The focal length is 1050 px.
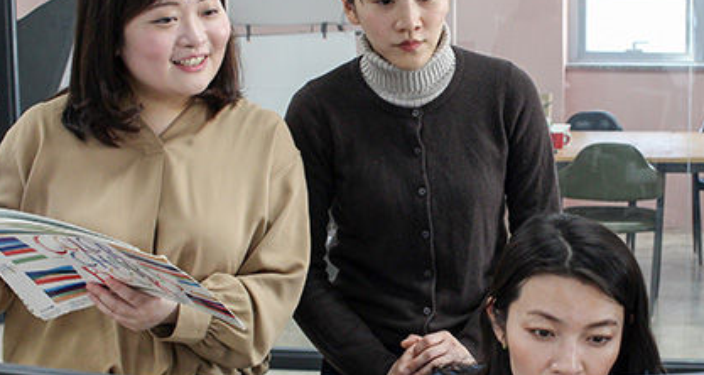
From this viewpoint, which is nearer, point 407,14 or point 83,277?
point 83,277

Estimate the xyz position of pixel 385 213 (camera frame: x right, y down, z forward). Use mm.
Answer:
(56, 43, 1727)

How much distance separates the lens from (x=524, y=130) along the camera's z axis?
1.77 m

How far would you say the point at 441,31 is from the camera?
1.71m

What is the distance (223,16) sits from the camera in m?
1.48

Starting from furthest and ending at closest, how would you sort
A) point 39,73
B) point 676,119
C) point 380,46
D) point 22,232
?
point 39,73
point 676,119
point 380,46
point 22,232

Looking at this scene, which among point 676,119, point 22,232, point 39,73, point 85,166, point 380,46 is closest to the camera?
point 22,232

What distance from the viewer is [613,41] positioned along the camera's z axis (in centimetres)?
382

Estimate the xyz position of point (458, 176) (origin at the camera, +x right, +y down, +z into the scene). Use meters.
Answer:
(0.17, -0.02, 1.72)

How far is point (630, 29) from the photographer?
3.81 m

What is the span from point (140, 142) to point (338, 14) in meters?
2.49

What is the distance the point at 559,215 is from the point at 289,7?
251 centimetres

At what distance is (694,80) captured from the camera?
3.78m

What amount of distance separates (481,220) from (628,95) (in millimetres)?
2312

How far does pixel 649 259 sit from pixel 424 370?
8.32 ft

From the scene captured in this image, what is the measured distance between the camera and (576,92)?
3903 mm

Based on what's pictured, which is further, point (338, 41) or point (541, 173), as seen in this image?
point (338, 41)

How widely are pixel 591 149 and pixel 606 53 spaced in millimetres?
368

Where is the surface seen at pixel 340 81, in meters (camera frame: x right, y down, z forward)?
(-0.02, -0.18, 1.77)

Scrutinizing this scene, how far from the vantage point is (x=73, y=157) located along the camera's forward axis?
4.66ft

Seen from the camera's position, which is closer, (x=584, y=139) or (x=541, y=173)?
(x=541, y=173)

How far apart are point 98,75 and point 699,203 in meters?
2.95

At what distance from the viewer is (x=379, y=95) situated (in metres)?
1.74
